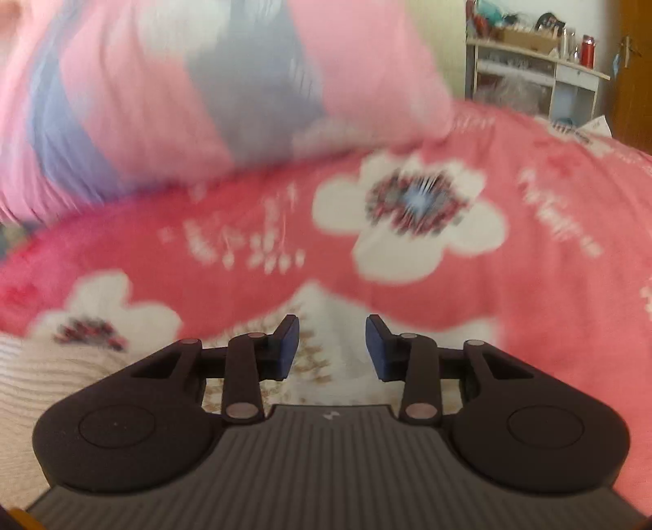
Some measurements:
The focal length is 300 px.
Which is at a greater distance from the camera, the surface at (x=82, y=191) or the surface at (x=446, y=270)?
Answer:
The surface at (x=82, y=191).
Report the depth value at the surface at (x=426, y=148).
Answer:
Approximately 0.453 metres.
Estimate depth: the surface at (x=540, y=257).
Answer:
Approximately 0.258 metres.
